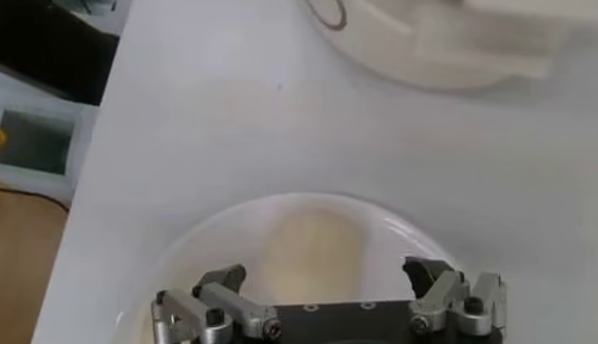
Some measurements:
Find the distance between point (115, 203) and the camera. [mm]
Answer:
About 345 millimeters
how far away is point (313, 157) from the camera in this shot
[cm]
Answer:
About 35.7 centimeters
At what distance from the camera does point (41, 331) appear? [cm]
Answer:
About 32.2 centimeters
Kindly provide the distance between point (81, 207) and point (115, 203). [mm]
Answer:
About 28 millimeters
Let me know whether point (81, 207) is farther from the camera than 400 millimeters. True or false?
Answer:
False
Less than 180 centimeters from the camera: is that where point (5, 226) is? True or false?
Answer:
True
